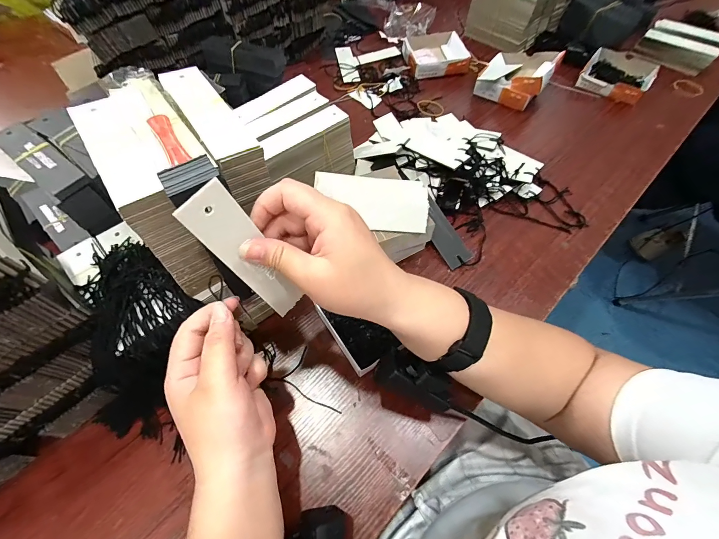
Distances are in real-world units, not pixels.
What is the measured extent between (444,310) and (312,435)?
190 millimetres

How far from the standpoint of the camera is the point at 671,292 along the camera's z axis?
3.692 ft

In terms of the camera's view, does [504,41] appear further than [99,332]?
Yes

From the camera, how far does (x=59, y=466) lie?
12.22 inches

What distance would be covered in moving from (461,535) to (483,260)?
30.2cm

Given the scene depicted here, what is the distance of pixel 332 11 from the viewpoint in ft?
2.623

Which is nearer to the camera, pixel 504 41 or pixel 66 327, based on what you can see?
pixel 66 327

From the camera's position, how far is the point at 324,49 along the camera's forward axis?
71.8cm

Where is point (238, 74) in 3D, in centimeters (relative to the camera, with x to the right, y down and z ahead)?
(-19.5, -31.6, 54.3)

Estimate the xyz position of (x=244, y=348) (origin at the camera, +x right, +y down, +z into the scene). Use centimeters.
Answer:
(-9.3, 6.4, 27.0)

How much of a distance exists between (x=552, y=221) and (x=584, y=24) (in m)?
0.530

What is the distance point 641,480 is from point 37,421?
0.458 m

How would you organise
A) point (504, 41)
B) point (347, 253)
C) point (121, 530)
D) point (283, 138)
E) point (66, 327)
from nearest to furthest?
1. point (347, 253)
2. point (66, 327)
3. point (121, 530)
4. point (283, 138)
5. point (504, 41)

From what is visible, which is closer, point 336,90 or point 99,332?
point 99,332

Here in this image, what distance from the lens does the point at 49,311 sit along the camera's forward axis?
0.773 feet

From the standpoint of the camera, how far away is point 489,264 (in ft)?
1.433

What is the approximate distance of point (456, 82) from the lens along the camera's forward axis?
26.19 inches

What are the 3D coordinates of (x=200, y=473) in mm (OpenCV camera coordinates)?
(-105, 135, 223)

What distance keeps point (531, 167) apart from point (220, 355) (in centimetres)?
49.8

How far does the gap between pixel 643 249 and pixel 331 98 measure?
4.555 ft

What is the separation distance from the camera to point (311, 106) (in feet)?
1.442

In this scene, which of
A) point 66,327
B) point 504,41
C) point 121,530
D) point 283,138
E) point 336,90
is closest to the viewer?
point 66,327

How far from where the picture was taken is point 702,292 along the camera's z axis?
105.9 cm
